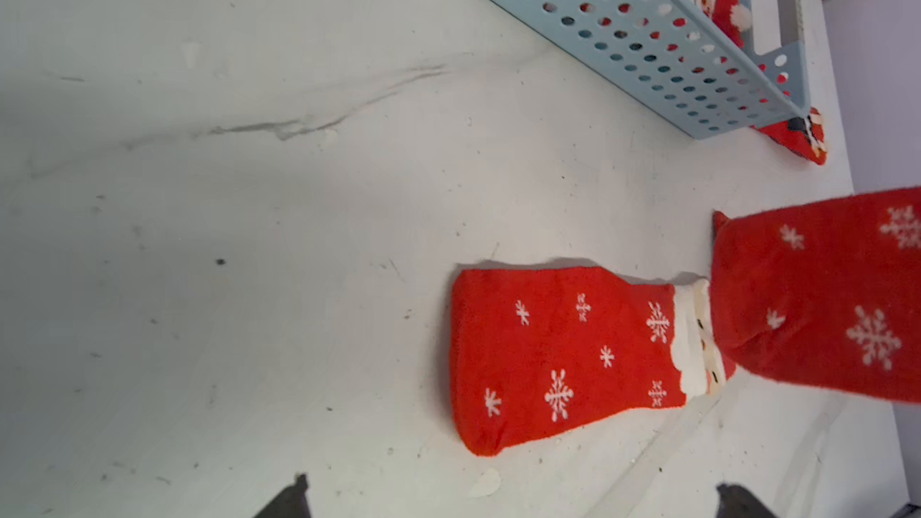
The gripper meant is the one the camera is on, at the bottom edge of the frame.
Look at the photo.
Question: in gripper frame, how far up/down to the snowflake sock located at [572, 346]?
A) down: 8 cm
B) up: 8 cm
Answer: A

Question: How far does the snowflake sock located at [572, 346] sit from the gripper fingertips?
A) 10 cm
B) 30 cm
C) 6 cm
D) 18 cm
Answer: D

